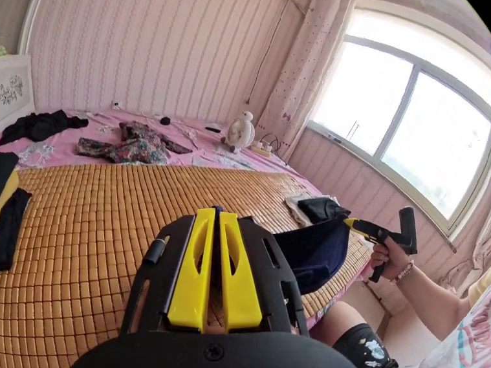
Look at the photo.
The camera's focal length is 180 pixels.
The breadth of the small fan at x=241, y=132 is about 23.7 cm.
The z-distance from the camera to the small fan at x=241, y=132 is 116.4 cm.
